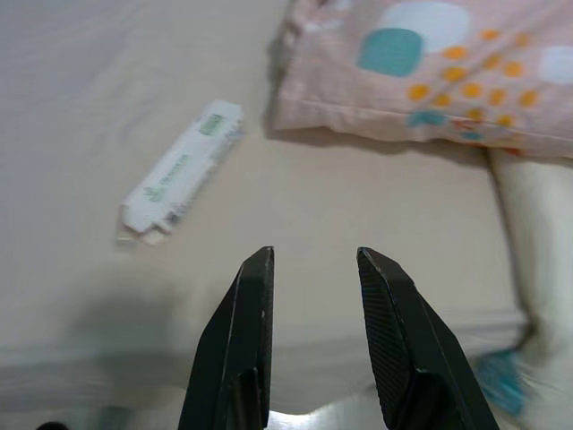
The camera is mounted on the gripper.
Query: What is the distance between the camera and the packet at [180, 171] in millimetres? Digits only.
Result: 329
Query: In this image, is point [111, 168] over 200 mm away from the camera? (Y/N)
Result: Y
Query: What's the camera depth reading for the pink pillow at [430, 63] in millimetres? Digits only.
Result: 309
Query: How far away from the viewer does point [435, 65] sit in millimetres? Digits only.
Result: 309
